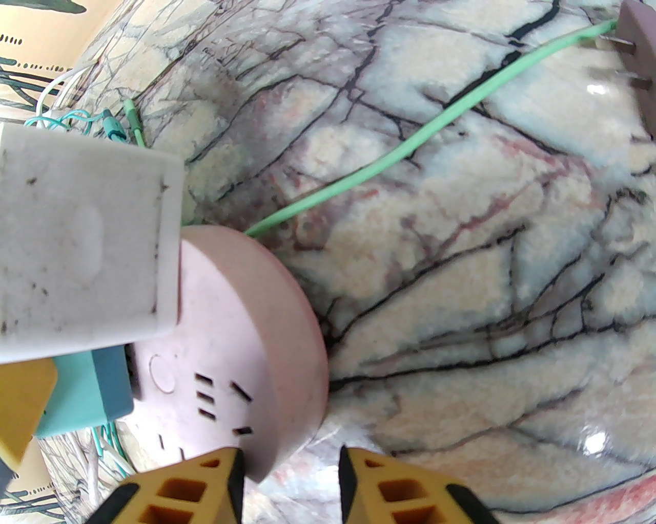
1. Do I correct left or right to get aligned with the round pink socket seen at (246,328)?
Left.
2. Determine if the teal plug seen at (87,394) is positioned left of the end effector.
Yes.
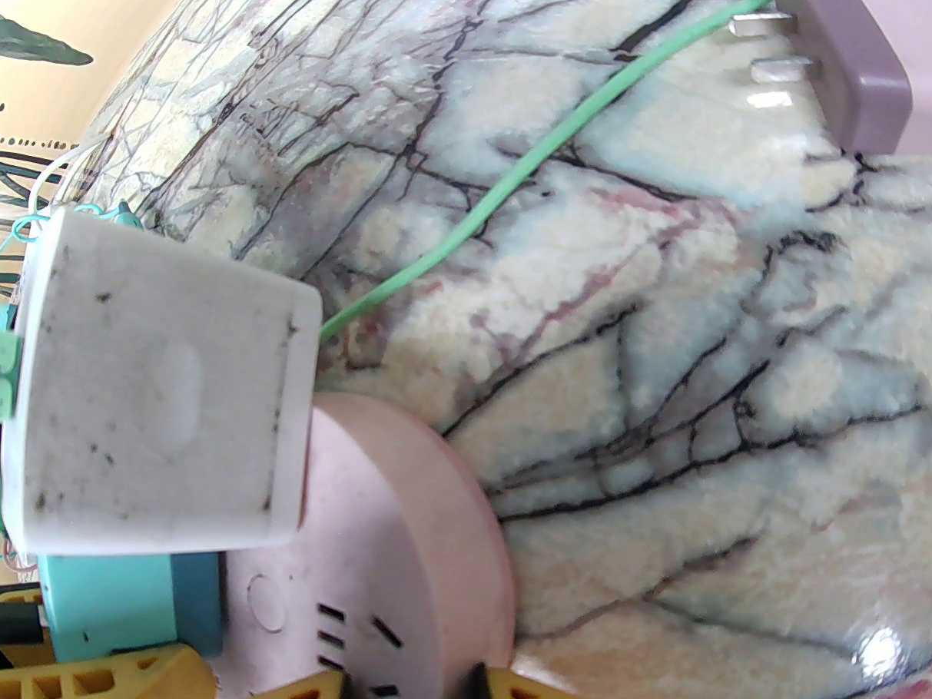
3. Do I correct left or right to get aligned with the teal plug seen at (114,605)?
Left.
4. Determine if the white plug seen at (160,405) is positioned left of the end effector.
Yes.
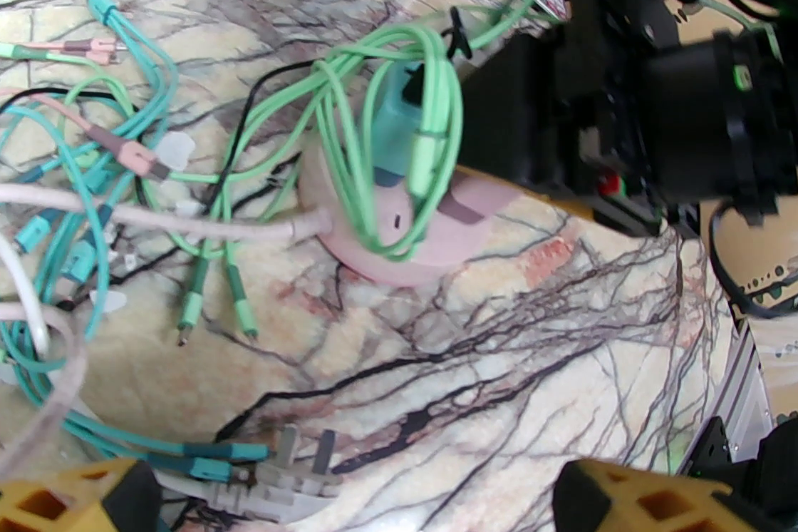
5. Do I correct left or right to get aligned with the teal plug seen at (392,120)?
Right.
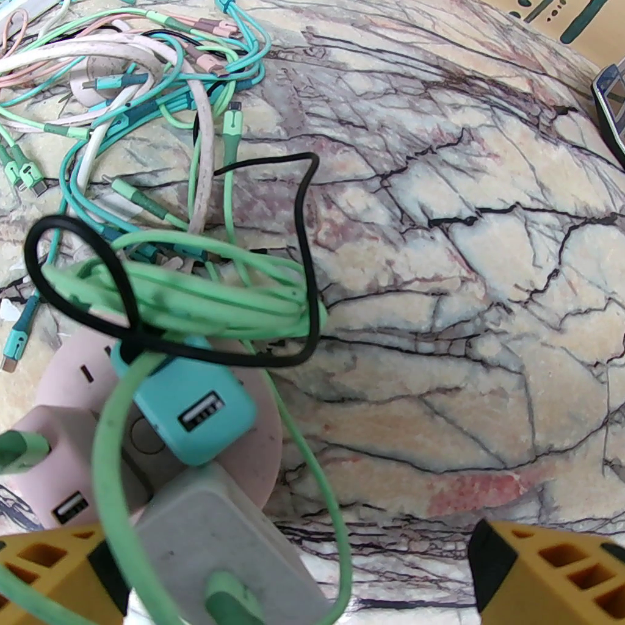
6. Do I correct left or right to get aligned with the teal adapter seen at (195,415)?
Left.
